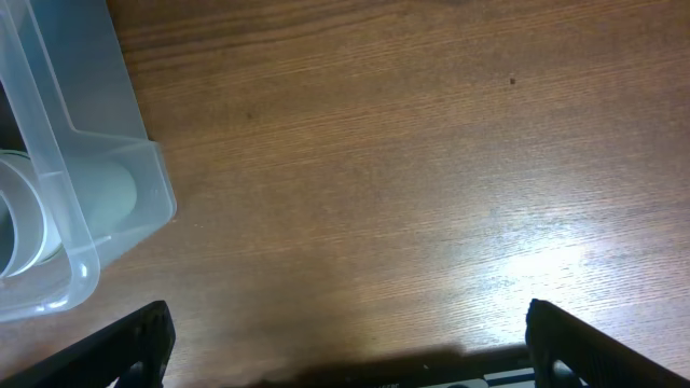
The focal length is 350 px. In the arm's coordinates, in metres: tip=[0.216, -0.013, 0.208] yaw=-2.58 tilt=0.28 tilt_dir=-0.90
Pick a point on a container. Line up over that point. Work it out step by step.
Container: pixel (106, 136)
Going straight down, the gripper lands at: (350, 196)
Offset right in the picture ≈ -0.200 m
Offset up in the picture ≈ 0.050 m
Picture right, in the arm's axes = (cos(yaw), sin(yaw)) = (cos(-2.58), sin(-2.58)) = (-0.846, -0.533)
Picture up, in the arm's axes = (-sin(yaw), cos(yaw)) = (0.533, -0.846)
Move = offset right × picture right + offset up × picture up = -0.200 × (-0.846, -0.533) + 0.050 × (0.533, -0.846) = (0.196, 0.064) m
Goal = tip + move = (0.216, -0.013) + (0.196, 0.064) = (0.412, 0.051) m
Length of the move = √(0.196² + 0.064²) = 0.206 m
Already lined up (within 0.02 m)? 0.206 ≥ 0.02, so no
